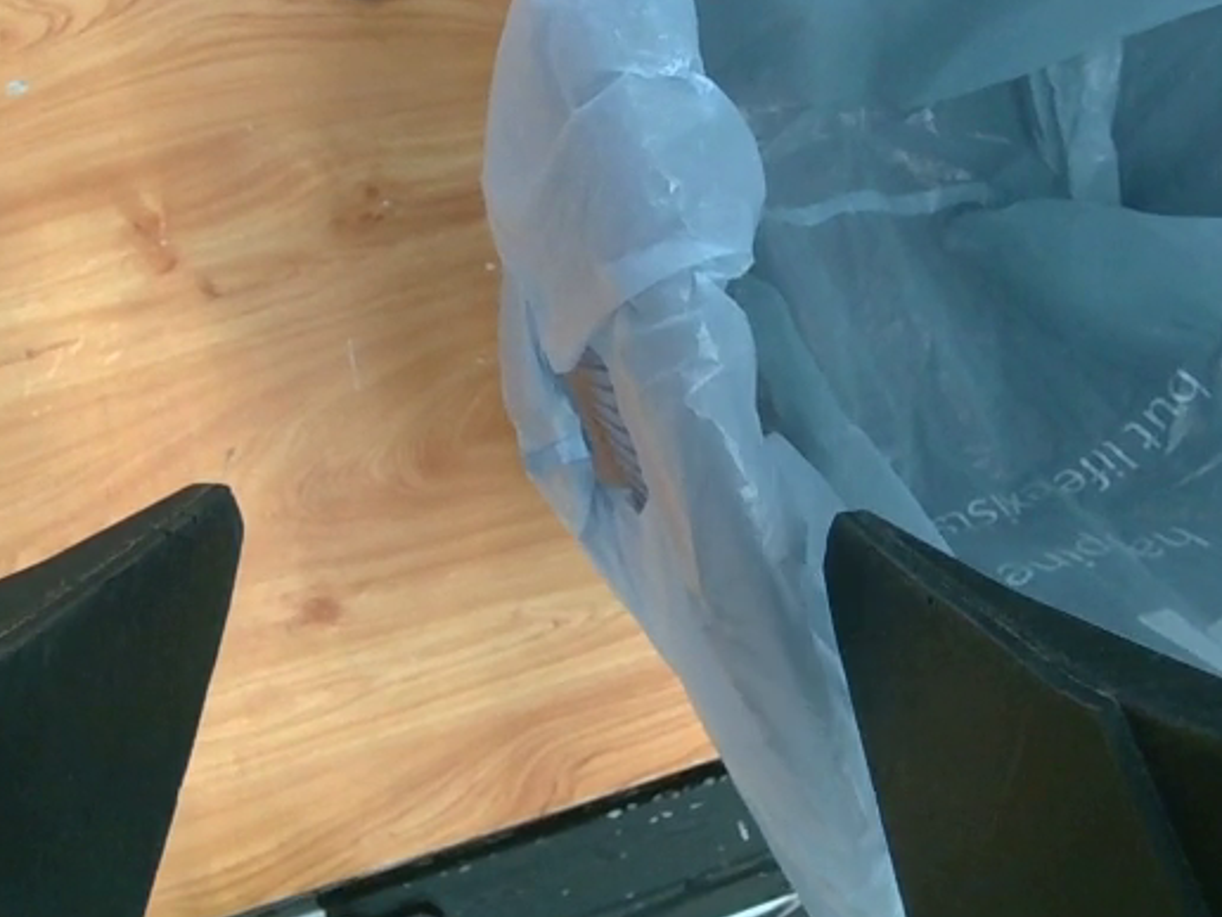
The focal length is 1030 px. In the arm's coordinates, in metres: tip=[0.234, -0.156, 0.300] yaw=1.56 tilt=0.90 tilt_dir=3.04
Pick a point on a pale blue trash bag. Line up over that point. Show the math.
Pale blue trash bag: at (1000, 181)
Where the gripper would land: (453, 451)
Gap right in the image ≈ 0.201 m
Gap up in the image ≈ 0.108 m
Image right, in the arm's axes = (cos(yaw), sin(yaw)) = (cos(1.56), sin(1.56)) = (0.011, 1.000)
Image up, in the arm's axes = (-sin(yaw), cos(yaw)) = (-1.000, 0.011)
Move = gap right × image right + gap up × image up = 0.201 × (0.011, 1.000) + 0.108 × (-1.000, 0.011) = (-0.106, 0.202) m
Goal = tip + move = (0.234, -0.156) + (-0.106, 0.202) = (0.128, 0.046) m
Length of the move = √((-0.106)² + 0.202²) = 0.228 m
Lined up already (within 0.02 m)? 0.228 ≥ 0.02, so no
